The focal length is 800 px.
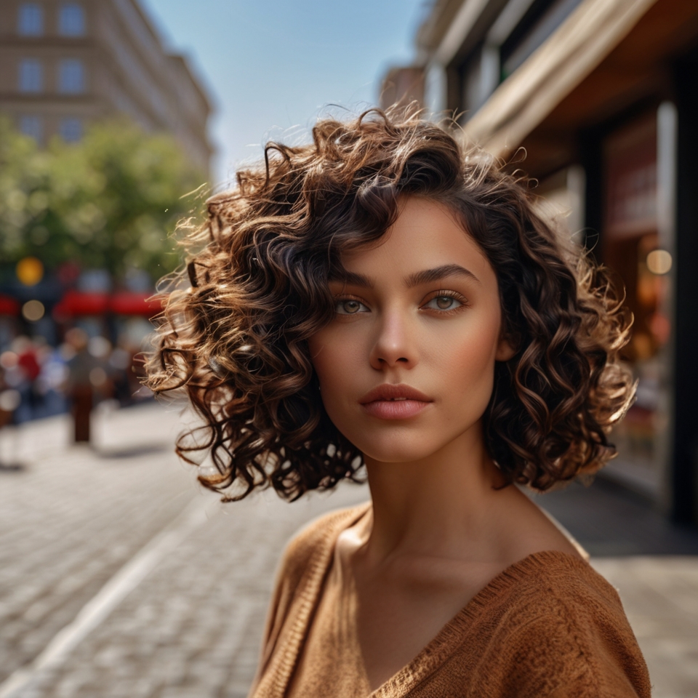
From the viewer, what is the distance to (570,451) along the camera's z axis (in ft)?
5.24

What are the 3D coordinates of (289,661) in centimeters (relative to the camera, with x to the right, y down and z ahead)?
(-11, 58, 149)

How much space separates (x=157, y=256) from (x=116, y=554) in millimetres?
29674

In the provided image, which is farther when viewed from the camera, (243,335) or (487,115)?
(487,115)

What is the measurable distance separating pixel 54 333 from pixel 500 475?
142ft

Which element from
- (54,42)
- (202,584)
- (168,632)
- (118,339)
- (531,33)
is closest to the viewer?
(168,632)

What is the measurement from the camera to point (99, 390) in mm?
17359

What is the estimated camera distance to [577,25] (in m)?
5.92

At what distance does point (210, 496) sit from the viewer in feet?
29.0

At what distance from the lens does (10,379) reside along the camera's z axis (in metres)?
15.2

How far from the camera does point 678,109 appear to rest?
6684 millimetres

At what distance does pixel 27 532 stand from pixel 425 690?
6.54 metres

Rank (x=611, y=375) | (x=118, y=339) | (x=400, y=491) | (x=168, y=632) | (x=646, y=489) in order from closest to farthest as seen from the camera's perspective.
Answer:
1. (x=400, y=491)
2. (x=611, y=375)
3. (x=168, y=632)
4. (x=646, y=489)
5. (x=118, y=339)

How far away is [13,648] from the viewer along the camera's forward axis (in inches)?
167

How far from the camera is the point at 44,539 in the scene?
664 cm

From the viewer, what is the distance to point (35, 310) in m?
40.4

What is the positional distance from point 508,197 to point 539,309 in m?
0.21

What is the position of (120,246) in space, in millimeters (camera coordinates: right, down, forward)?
(-9490, -4239, 33312)

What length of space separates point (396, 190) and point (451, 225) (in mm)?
108

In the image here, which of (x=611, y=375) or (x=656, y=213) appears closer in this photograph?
(x=611, y=375)

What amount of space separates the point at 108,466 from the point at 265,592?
6.41 metres

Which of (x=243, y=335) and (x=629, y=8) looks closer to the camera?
(x=243, y=335)

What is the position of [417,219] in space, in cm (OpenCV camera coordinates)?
(11, -21, 131)
